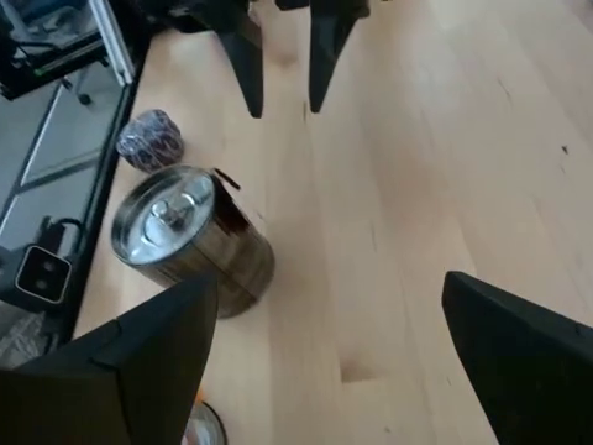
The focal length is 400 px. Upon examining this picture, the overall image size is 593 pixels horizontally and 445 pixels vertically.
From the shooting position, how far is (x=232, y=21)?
250 mm

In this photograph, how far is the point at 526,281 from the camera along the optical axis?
230 millimetres

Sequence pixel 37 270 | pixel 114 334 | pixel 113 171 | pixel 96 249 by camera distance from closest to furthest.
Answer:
1. pixel 114 334
2. pixel 37 270
3. pixel 96 249
4. pixel 113 171

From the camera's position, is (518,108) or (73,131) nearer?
(518,108)

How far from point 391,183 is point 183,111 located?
0.905 ft

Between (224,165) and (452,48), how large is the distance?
0.233 m

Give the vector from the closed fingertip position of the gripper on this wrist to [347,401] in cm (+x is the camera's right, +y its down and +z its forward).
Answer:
(1.9, 8.6, 12.2)

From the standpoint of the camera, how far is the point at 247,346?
0.900 ft

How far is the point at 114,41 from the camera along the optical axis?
548 millimetres

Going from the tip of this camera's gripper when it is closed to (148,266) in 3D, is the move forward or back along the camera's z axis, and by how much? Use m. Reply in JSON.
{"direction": "forward", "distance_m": 0.118}

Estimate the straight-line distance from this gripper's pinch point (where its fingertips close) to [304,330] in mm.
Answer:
165

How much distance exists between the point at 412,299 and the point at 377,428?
0.077m

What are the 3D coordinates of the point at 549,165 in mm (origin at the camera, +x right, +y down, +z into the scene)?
(167, -38, 262)

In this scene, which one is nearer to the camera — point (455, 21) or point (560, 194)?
point (560, 194)

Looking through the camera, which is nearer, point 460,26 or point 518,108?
point 518,108

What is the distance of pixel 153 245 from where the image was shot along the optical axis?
233 mm

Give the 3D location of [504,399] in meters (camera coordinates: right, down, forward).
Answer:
(0.042, 0.036, 0.081)

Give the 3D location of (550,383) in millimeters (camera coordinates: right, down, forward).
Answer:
(44, 28, 68)

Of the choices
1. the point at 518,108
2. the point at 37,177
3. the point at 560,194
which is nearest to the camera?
the point at 560,194

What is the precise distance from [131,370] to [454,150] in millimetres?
285

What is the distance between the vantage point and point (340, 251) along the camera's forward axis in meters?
0.286

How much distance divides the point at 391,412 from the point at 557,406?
0.171 meters

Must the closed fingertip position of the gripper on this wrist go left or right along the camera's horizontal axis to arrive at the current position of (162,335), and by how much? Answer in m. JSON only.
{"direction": "left", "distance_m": 0.035}

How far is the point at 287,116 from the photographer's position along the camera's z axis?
0.388m

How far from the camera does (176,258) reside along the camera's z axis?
0.224 m

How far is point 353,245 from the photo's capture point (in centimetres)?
28.5

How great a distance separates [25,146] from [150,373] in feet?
9.528
